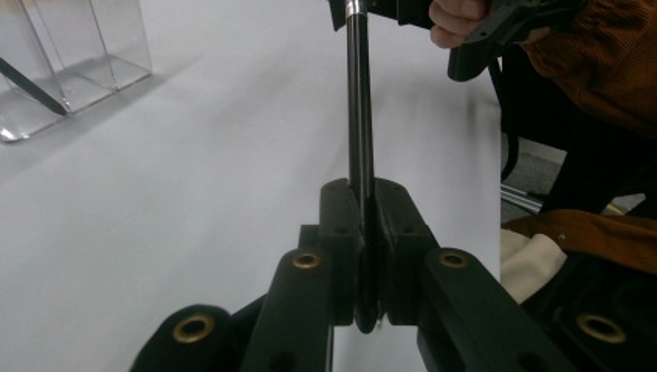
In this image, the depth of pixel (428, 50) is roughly forty-five centimetres.
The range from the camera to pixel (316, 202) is twenty-three centimetres.
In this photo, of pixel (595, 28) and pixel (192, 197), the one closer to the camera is pixel (192, 197).
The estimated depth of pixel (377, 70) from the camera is thirty-nine centimetres.
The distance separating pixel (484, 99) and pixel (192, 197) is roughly thirty-three centimetres.
